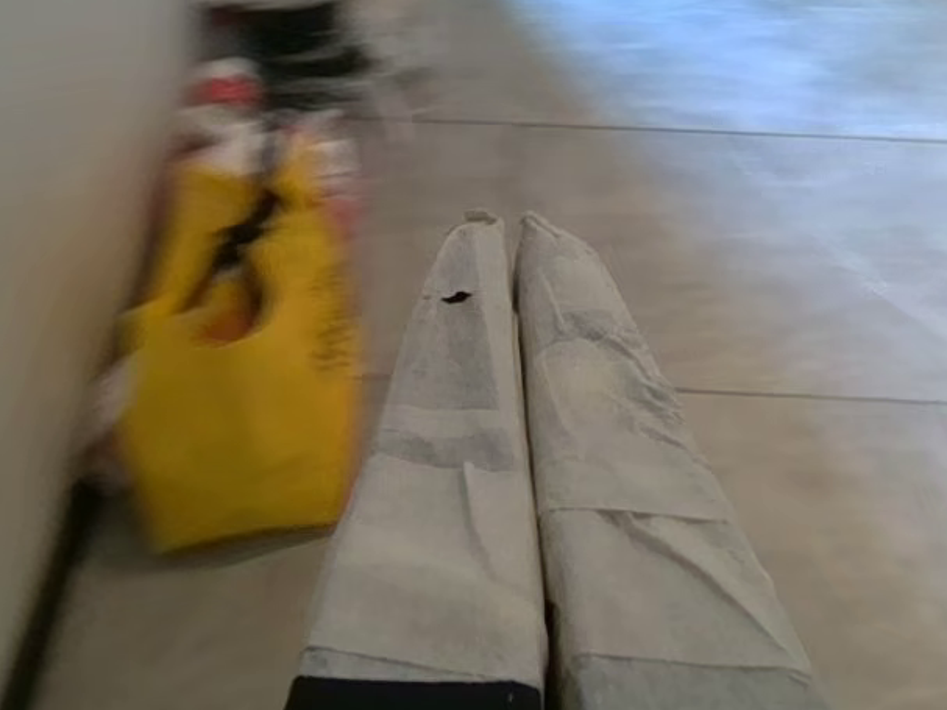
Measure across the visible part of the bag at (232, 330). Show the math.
True size ≈ 29.6 cm
Edges: (218, 168), (251, 532)
Size in the image = sqrt((251 - 218)^2 + (532 - 168)^2) = 365 px
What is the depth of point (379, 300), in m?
1.065
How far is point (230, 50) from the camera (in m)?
1.225
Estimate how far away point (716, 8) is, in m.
1.479
